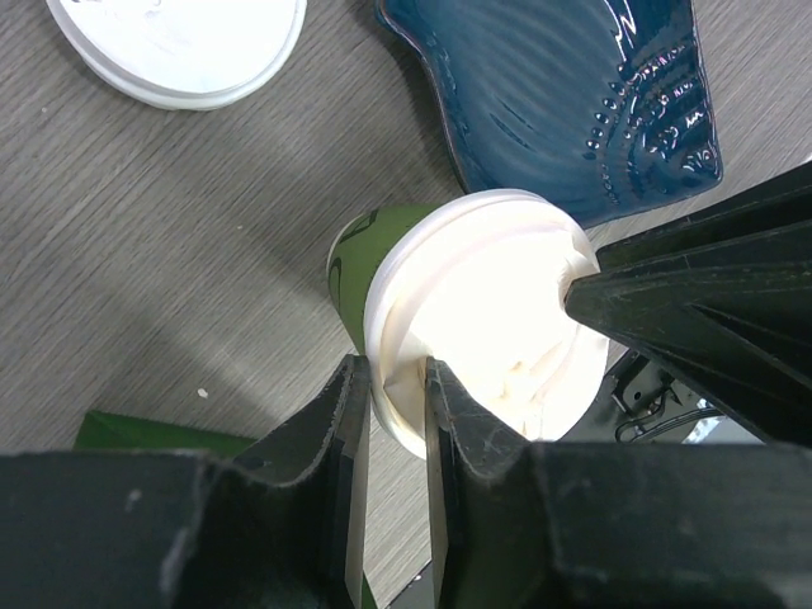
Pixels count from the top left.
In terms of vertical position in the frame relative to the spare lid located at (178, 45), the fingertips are further down.
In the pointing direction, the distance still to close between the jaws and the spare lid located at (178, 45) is 10.0 centimeters.
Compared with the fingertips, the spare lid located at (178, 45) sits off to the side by 7.6 centimeters left.
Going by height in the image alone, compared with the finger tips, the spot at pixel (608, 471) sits lower.
